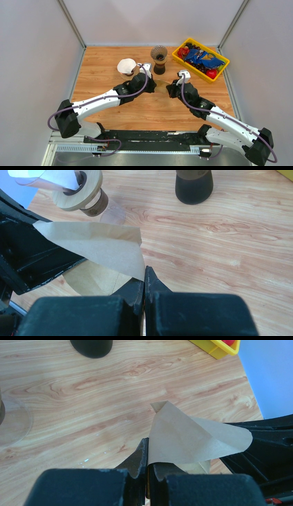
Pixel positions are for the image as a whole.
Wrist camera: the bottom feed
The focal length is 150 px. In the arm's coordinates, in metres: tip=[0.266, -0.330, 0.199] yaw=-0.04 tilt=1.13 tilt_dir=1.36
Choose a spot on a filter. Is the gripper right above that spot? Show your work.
Filter: pixel (193, 440)
Going straight down, the gripper lands at: (147, 441)
Gap right in the image ~ 0.017 m
Gap up in the image ~ -0.002 m
Image right, in the arm's axes = (cos(yaw), sin(yaw)) = (cos(-0.04), sin(-0.04)) = (0.999, -0.040)
Image up, in the arm's axes = (-sin(yaw), cos(yaw)) = (0.040, 0.999)
Move = gap right * image right + gap up * image up = 0.017 * (0.999, -0.040) + (-0.002) * (0.040, 0.999) = (0.017, -0.003) m
Target = tip + move = (0.266, -0.330) + (0.017, -0.003) = (0.283, -0.333) m
Distance to move = sqrt(0.017**2 + (-0.003)**2) = 0.017 m
Lined up (within 0.02 m)? 0.017 < 0.02, so yes
